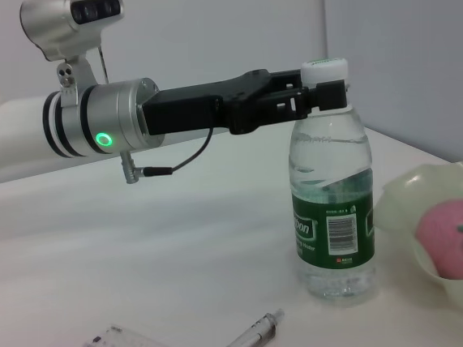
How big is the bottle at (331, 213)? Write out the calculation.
Actual size ≈ 14.3 cm
Opposite edges: (327, 111), (336, 299)
Size in the image = √((336 - 327)² + (299 - 111)²) = 188 px
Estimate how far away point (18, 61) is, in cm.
69.0
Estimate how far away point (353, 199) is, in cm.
34.1
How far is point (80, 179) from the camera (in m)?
0.69
